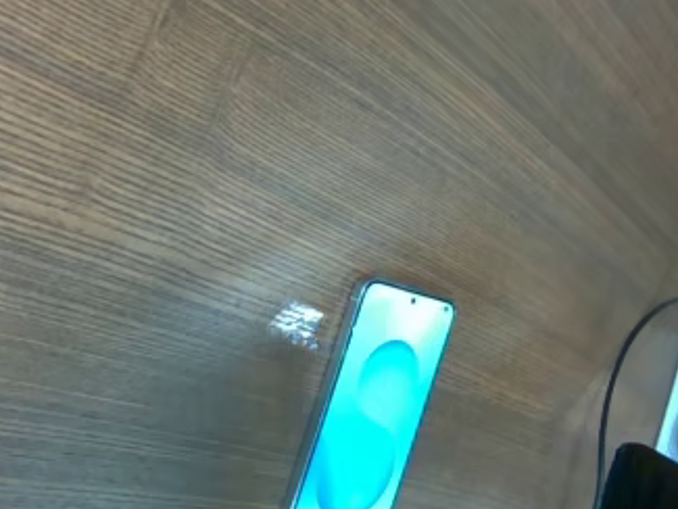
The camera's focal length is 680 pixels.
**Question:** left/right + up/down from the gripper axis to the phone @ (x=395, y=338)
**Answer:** right by 5.3 centimetres, down by 11.8 centimetres

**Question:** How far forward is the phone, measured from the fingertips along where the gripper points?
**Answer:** 20.5 centimetres

